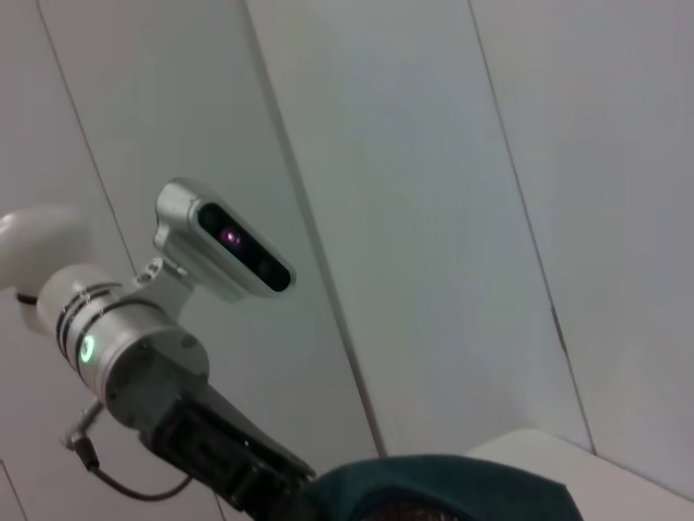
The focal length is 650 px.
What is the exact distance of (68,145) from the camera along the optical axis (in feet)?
4.363

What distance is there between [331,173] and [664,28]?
2.633ft

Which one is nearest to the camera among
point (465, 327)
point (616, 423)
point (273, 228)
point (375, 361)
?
point (616, 423)

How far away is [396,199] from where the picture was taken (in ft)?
2.804

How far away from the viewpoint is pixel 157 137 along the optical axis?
53.46 inches

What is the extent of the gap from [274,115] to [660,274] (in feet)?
3.382

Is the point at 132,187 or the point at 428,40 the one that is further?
the point at 132,187

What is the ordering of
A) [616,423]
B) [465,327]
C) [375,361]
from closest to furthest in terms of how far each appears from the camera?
[616,423] < [465,327] < [375,361]

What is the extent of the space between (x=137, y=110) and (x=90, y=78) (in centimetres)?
10.5

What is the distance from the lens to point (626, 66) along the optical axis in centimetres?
45.6

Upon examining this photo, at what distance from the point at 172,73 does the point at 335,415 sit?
0.811 m

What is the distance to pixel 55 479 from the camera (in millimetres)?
1398

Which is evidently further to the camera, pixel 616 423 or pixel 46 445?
pixel 46 445

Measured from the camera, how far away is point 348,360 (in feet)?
4.838

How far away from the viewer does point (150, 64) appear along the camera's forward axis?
1.341m

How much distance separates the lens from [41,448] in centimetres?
138.6

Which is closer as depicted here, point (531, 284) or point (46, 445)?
point (531, 284)

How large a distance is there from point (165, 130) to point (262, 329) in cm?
46.4

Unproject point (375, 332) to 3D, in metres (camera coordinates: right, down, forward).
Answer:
(0.039, 0.128, 1.203)

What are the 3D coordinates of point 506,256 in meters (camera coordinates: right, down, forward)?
(0.155, -0.006, 0.667)

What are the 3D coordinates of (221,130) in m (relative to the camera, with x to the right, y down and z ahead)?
(-0.278, -0.276, 1.377)

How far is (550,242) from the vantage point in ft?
1.956

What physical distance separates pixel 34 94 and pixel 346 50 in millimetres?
781
